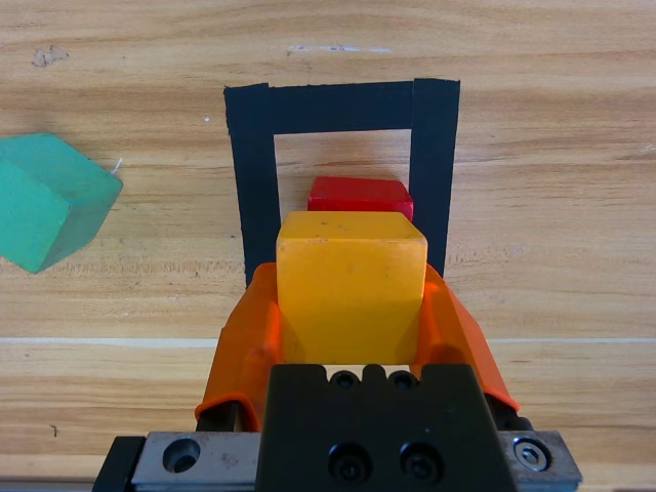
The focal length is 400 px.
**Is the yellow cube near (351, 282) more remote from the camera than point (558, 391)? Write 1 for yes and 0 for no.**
0

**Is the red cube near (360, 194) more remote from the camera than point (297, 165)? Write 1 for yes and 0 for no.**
0

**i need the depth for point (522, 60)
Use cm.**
16.7 centimetres

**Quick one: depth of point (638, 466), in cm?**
24.7 centimetres

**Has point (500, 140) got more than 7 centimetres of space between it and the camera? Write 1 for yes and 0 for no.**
1

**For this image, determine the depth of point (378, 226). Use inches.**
4.8 inches

